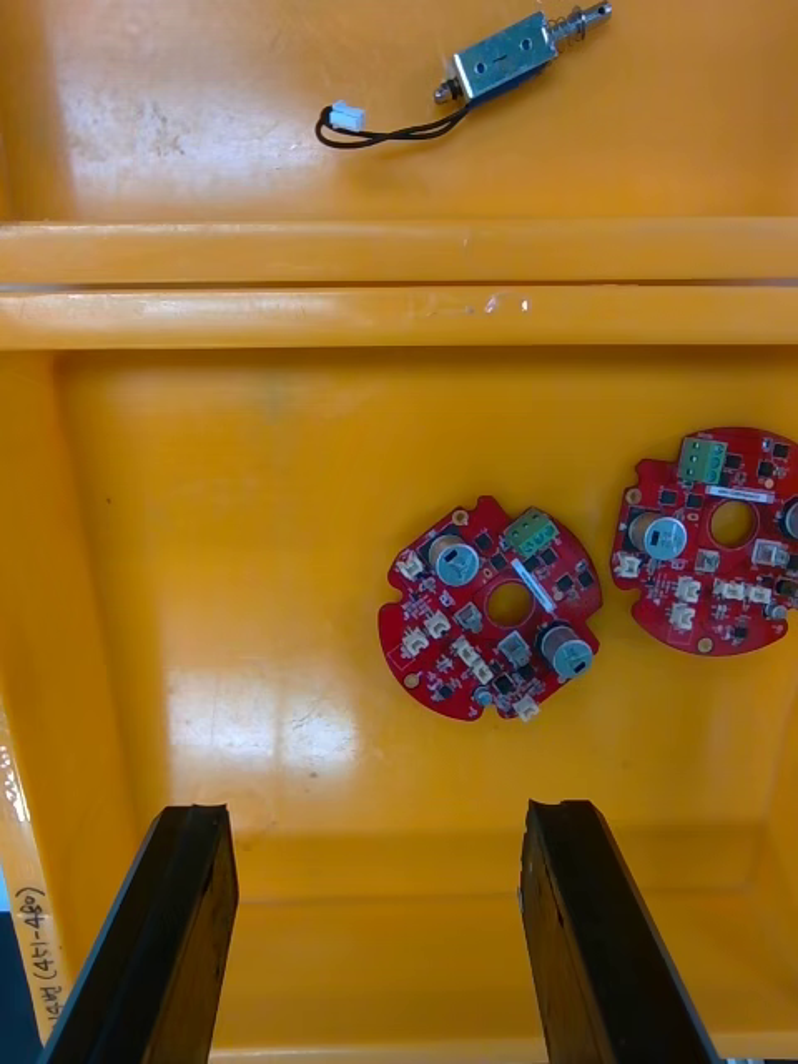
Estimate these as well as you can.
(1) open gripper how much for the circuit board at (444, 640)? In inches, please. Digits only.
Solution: 3.5
